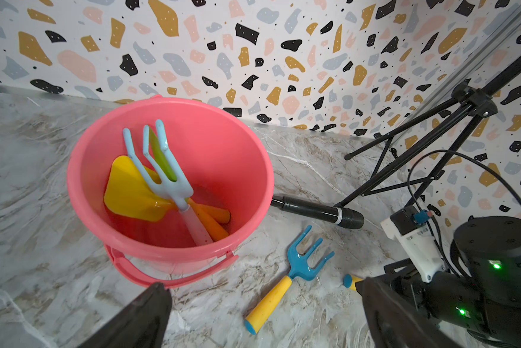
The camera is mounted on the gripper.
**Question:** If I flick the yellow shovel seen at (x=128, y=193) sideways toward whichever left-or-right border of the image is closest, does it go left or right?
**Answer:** Left

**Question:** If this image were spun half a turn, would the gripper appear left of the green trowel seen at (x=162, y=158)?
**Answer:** Yes

